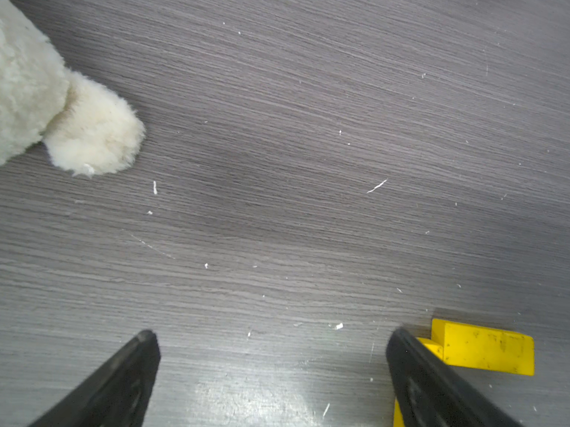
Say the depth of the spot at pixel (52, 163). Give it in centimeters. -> That's 16.5 cm.
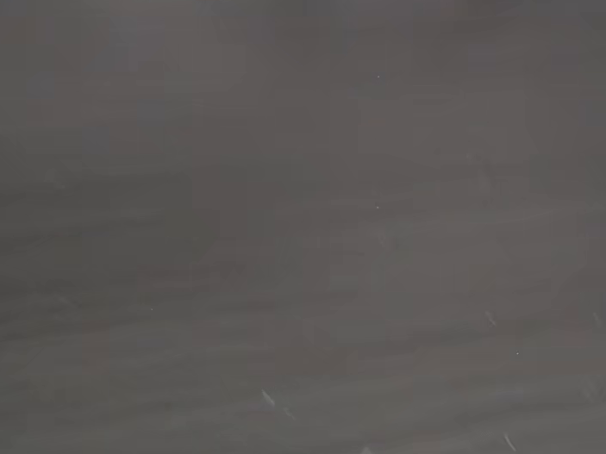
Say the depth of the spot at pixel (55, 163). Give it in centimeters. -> That's 37.5 cm.
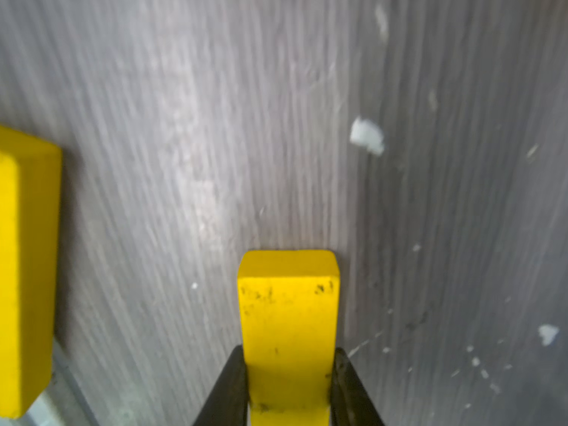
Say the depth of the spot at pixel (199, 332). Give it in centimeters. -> That's 9.6 cm.
